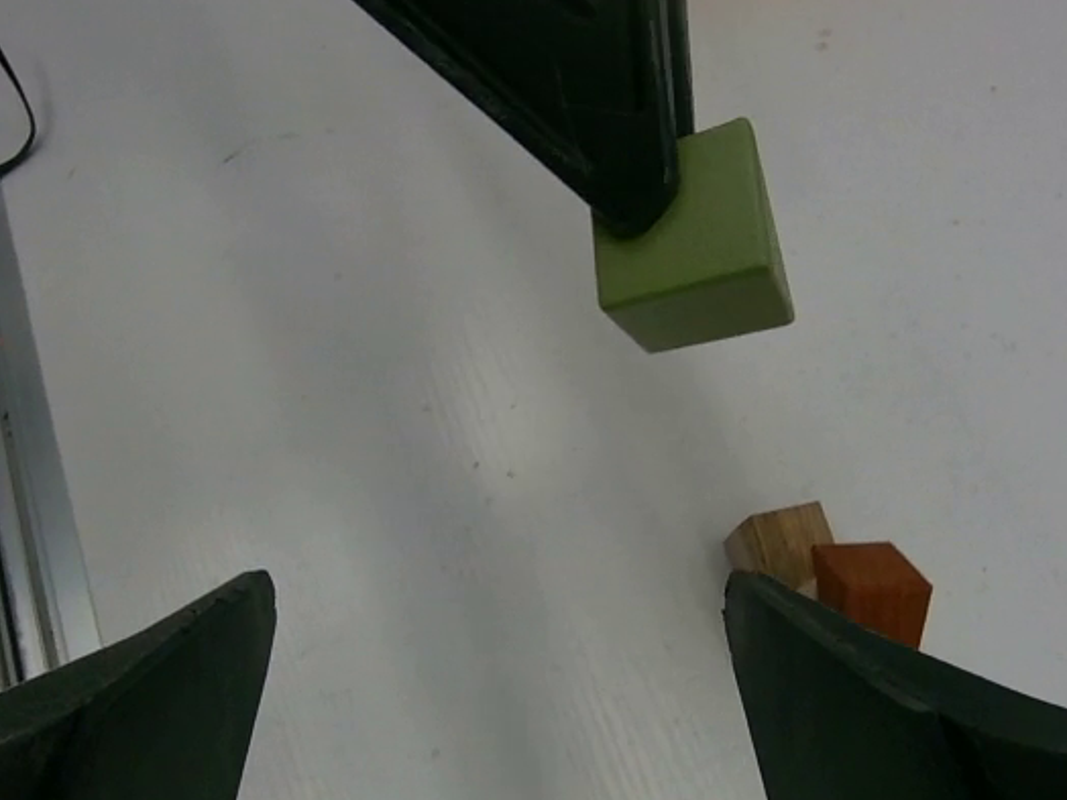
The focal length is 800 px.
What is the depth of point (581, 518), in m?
0.351
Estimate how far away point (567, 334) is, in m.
0.371
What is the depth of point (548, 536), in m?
0.348
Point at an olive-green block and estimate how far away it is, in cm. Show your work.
Pixel: (703, 277)
Opposite edges: (596, 258), (773, 219)
Apparent span = sqrt((773 - 596)**2 + (258 - 219)**2) = 181 px
Real span ~ 3.1 cm
Distance = focal length * real span / apparent span = 800 * 3.1 / 181 = 13.7 cm
